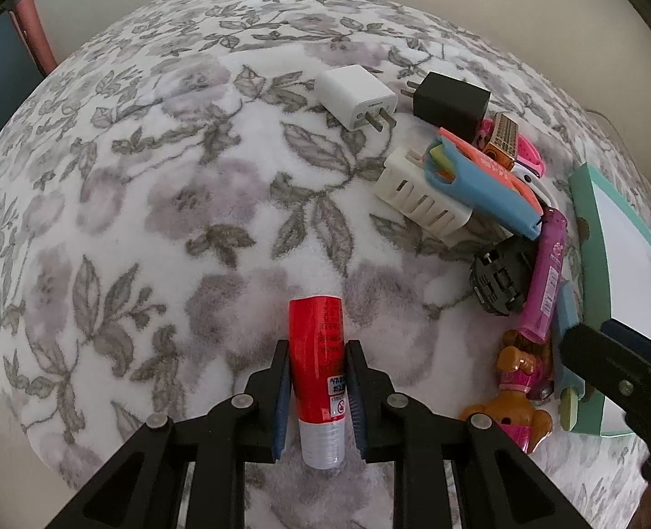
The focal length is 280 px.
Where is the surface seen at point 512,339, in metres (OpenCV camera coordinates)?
(0.103, 0.040, 0.124)

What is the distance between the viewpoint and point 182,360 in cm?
11.5

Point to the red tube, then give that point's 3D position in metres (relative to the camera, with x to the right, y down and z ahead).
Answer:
[317, 365], at (-0.003, 0.038, 0.099)

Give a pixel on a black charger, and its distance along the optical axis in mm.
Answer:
(451,99), 157 mm

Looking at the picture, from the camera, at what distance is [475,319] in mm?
135

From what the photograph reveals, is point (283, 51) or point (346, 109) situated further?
point (283, 51)

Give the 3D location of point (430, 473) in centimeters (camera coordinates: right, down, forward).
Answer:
(2.5, 4.8, 4.8)

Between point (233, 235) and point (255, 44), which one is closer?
point (233, 235)

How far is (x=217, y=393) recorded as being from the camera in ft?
0.366

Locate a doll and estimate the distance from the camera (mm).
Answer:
[514, 401], 98 mm

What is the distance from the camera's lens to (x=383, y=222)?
0.488 feet

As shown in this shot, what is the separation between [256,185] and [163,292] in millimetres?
77

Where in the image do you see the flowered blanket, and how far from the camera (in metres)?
(157, 220), 0.138 metres

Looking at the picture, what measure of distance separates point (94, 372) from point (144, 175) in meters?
0.126

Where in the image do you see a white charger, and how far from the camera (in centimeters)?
[355,97], 15.0 centimeters

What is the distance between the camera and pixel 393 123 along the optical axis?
0.554ft

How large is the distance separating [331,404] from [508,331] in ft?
0.359

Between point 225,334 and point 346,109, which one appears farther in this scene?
point 346,109

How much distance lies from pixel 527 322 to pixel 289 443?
4.85 inches

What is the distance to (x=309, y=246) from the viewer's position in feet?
0.459

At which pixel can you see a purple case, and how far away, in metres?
[546, 274], 0.108 metres

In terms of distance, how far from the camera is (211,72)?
179 millimetres

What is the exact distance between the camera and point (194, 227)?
13.8 centimetres
